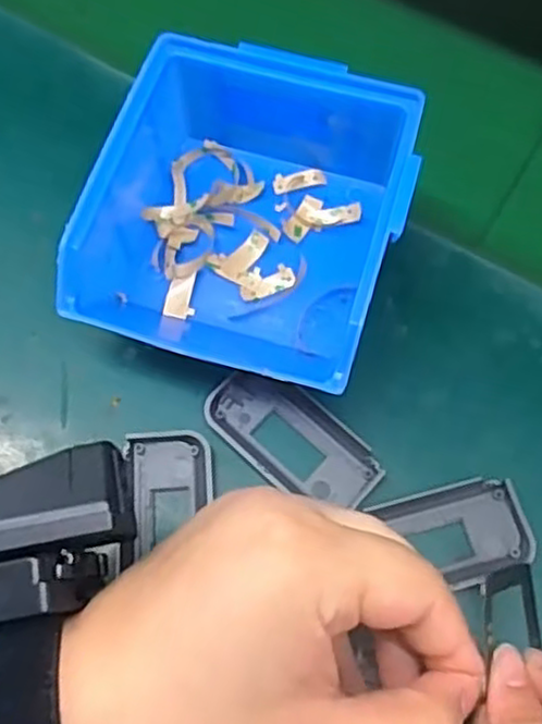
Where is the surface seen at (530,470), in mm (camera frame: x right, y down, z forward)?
(108, 45, 325)

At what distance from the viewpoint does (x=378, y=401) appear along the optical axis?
0.338 m

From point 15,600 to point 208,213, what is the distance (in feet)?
0.660

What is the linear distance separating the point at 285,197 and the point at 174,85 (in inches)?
2.88

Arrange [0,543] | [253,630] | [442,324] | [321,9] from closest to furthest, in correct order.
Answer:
[253,630] < [0,543] < [442,324] < [321,9]

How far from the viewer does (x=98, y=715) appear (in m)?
0.201

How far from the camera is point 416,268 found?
1.181 ft

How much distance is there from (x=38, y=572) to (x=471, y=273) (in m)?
0.236

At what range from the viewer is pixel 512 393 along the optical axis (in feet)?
1.114

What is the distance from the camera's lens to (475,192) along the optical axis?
1.304ft

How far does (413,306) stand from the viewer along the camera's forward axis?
0.354 meters

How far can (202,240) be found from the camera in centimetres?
35.9

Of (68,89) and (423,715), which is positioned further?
(68,89)

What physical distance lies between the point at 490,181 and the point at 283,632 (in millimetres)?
285

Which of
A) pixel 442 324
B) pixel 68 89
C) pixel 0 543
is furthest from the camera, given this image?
pixel 68 89

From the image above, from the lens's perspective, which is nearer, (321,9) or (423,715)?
(423,715)

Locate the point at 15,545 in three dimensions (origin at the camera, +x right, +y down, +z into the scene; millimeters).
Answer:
(-72, 51, 219)

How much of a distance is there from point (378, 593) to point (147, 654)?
2.43 inches

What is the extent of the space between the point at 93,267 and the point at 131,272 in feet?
0.128

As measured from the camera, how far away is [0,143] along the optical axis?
14.99 inches

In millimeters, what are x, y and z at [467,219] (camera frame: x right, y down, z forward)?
(99, -72, 386)

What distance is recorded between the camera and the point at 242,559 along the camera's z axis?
203mm
